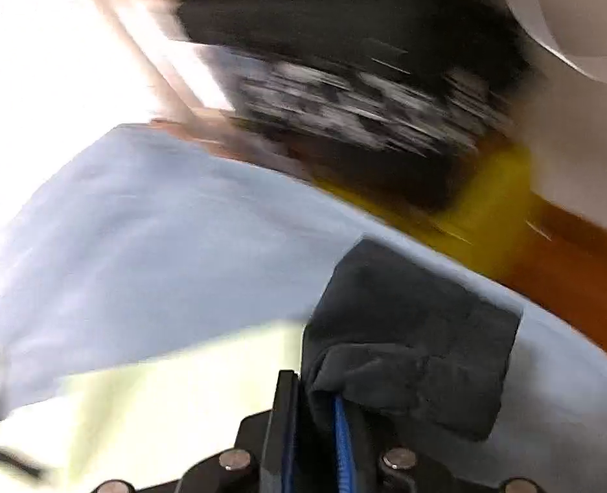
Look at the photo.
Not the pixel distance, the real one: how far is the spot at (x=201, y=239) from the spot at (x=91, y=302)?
16.1 centimeters
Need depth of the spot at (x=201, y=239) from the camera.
37.7 centimeters
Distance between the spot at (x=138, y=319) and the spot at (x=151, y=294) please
2.8 centimeters
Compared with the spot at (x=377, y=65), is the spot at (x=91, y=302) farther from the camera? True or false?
false
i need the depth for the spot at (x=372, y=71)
53.9 centimeters
